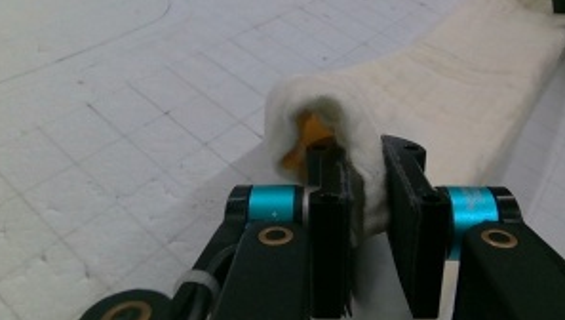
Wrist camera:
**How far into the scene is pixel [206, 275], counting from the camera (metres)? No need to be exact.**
0.07 metres.

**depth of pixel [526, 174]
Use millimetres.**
181 millimetres.

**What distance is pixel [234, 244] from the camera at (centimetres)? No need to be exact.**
8 centimetres.

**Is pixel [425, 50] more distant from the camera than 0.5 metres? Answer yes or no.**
No.

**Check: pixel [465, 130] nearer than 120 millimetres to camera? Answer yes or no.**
No.

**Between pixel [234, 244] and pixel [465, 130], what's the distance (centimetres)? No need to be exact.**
13 centimetres.

